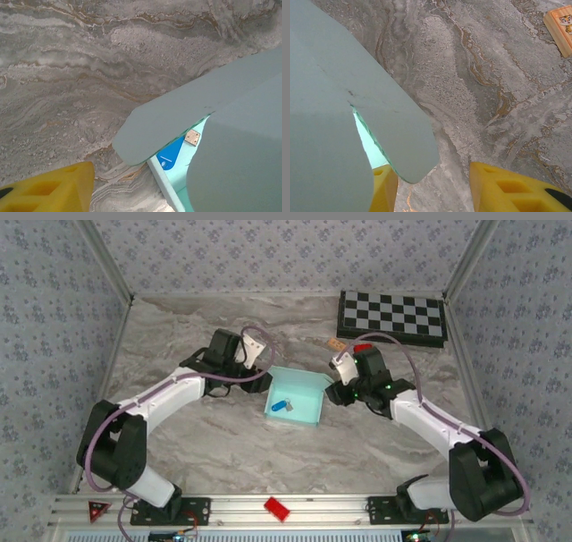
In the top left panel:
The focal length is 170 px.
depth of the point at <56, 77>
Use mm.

About 192 mm.

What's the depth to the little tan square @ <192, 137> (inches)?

Somewhere near 8 in.

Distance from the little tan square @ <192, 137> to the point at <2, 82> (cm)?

It's about 22 cm.

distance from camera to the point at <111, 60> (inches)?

Looks like 8 in.

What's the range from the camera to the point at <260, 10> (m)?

0.29 m from the camera.

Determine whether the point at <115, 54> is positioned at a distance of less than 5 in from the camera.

no

